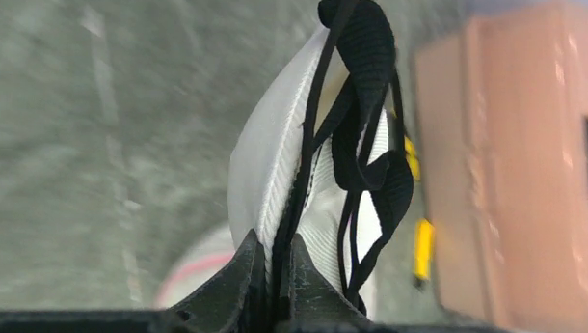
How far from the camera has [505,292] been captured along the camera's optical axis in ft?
1.747

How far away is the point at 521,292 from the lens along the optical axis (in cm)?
51.8

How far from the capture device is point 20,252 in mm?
325

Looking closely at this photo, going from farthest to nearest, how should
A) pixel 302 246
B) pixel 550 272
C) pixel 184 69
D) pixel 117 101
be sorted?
pixel 550 272 > pixel 184 69 > pixel 117 101 > pixel 302 246

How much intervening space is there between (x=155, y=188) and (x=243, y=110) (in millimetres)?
128

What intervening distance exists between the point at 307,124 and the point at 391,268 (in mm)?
493

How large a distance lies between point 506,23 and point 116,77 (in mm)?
447

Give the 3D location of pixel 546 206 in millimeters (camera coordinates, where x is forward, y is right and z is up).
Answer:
(487, 300, -47)

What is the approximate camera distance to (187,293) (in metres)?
0.319

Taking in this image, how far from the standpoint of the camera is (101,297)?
35.7 centimetres

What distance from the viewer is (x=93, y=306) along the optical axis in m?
0.352

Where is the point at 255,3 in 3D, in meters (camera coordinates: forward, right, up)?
(0.476, -0.043, 0.182)

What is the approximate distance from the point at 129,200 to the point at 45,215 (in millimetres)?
68

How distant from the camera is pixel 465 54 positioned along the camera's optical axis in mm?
544

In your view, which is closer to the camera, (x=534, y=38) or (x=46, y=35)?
(x=46, y=35)

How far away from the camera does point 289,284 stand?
0.305 ft

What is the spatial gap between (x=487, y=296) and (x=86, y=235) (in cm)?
49.1

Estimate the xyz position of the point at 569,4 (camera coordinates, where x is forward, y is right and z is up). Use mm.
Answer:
(475, 312, 183)

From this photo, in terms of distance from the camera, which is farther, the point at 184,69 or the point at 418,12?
the point at 418,12

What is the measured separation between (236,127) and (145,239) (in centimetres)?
14.9

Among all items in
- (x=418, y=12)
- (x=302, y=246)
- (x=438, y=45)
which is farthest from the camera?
(x=418, y=12)

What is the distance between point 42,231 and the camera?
0.335 metres

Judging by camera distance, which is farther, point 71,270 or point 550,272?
point 550,272
